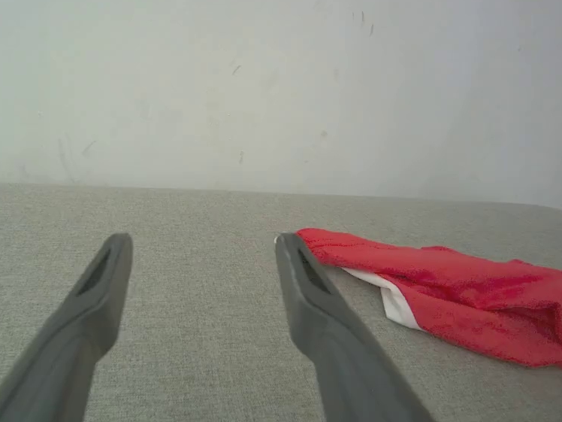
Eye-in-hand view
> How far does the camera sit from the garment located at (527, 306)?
Roughly 276 millimetres.
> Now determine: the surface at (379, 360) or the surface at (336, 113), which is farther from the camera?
The surface at (336, 113).
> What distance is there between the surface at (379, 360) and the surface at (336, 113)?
Roughly 549 millimetres.
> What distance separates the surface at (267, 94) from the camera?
Roughly 537 millimetres.
